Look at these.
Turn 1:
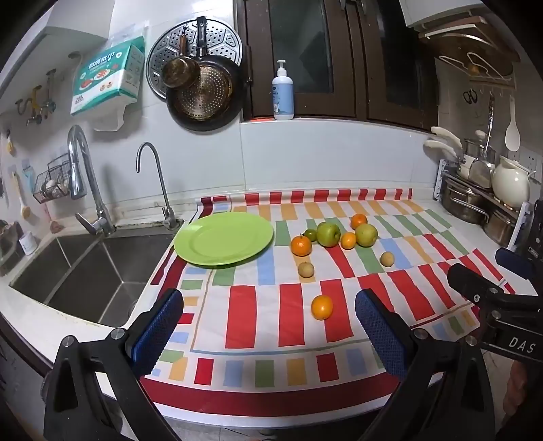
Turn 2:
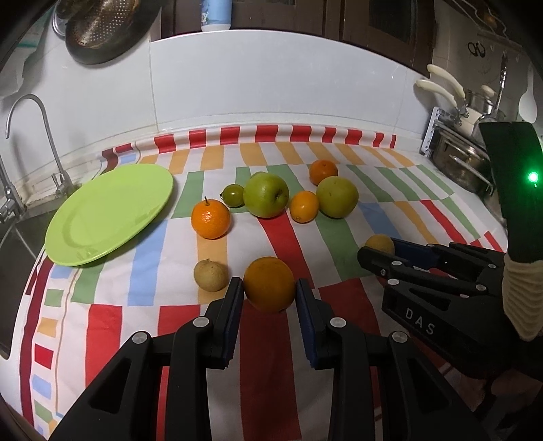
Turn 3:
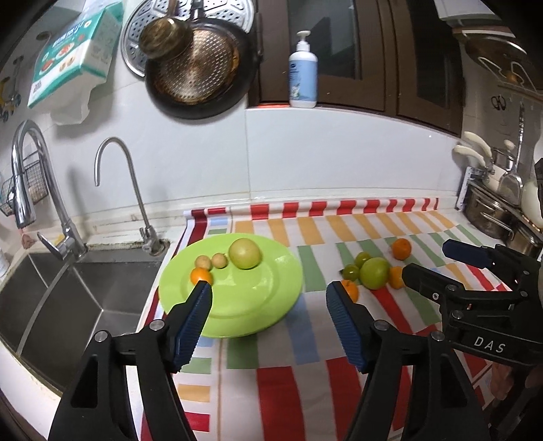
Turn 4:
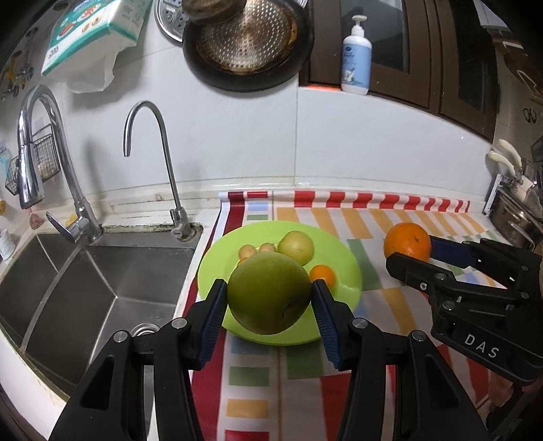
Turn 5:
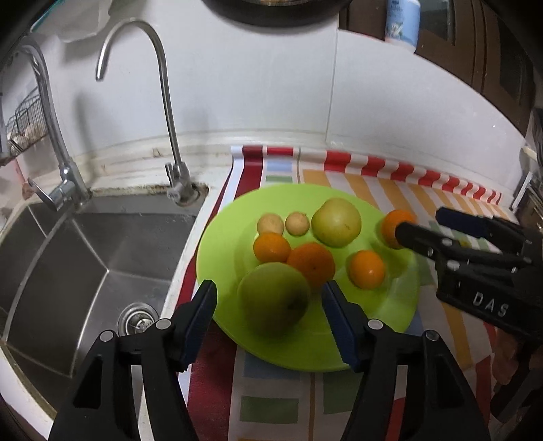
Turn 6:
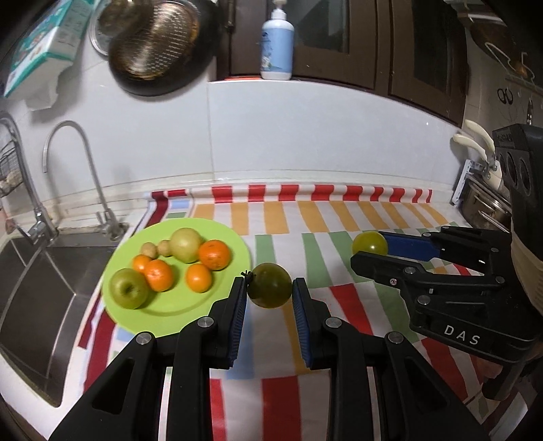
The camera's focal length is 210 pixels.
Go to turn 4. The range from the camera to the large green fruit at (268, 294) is 9.8 cm.
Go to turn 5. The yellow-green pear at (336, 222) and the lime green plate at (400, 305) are 9.9 cm apart.
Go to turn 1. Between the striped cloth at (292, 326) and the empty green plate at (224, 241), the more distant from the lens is the empty green plate.
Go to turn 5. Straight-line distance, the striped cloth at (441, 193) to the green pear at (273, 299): 42.7 cm.
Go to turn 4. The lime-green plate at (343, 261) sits 28.9 cm from the camera.
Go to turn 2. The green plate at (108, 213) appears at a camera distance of 22.5 cm.
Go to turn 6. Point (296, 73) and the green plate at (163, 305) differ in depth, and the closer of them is the green plate at (163, 305).
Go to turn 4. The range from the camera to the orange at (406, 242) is 12.6 cm.
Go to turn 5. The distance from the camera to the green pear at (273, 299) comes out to 11.8 cm.
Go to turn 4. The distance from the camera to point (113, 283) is 29.0 cm.
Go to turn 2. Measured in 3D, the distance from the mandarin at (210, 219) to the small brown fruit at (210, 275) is 5.9 cm.
